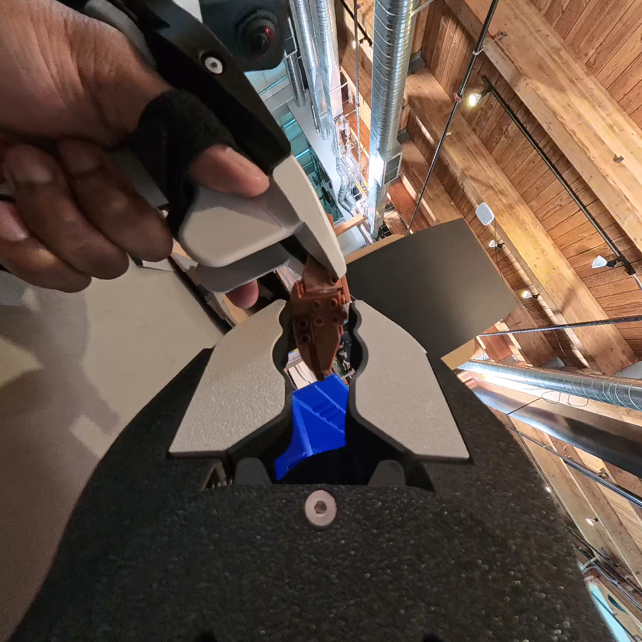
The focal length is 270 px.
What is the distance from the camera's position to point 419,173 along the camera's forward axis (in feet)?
15.205

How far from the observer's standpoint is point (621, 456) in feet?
8.372

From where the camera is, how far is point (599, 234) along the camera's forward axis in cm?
257.8

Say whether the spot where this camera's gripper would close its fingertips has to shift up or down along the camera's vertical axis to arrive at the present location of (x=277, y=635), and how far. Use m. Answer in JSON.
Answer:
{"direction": "down", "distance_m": 0.052}

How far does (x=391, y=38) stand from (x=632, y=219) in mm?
2588

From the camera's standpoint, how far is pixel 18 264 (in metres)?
0.101

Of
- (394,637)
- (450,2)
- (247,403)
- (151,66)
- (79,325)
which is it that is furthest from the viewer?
(450,2)

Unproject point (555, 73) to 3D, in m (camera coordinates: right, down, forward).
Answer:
(1.785, -1.879, 2.046)

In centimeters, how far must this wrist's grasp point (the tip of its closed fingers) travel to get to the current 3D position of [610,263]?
357.1

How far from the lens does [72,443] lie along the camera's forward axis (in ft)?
0.424

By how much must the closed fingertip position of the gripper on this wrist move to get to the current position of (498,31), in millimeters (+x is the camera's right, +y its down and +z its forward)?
(1413, -2295, 1997)

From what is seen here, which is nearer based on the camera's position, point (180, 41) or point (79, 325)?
point (180, 41)

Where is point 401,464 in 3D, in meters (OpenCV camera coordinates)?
(0.019, 0.034, 0.064)

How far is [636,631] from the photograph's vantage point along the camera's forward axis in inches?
169.54

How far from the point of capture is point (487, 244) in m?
4.231

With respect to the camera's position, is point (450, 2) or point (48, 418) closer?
point (48, 418)

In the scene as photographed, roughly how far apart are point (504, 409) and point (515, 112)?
402.0 centimetres

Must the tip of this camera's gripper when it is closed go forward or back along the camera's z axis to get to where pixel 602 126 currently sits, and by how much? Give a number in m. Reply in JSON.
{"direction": "forward", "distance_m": 1.822}

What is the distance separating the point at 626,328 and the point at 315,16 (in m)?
6.012

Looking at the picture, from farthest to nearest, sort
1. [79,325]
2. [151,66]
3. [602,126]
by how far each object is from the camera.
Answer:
[602,126]
[79,325]
[151,66]

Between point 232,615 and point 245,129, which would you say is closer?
point 232,615

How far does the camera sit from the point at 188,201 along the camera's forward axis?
0.107 meters

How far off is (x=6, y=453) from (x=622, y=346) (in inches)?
172.13

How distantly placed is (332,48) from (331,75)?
0.441 m

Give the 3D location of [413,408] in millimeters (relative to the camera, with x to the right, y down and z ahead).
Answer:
(25, 24, 75)

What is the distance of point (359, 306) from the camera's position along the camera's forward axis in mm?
120

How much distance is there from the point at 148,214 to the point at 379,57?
3.900 meters
